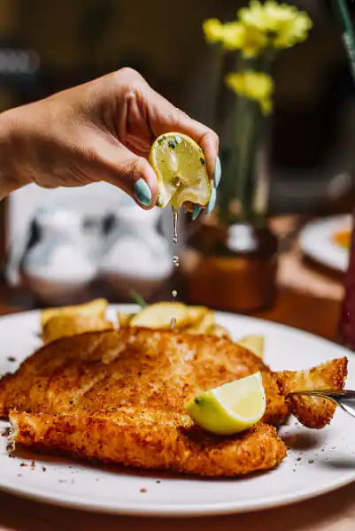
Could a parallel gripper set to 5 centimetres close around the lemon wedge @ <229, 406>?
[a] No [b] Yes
b
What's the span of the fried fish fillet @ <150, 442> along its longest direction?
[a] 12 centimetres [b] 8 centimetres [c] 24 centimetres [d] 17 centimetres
d
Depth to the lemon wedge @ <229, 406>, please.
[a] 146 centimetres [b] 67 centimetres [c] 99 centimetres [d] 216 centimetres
b
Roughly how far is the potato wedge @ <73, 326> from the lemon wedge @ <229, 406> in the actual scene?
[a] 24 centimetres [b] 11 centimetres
a
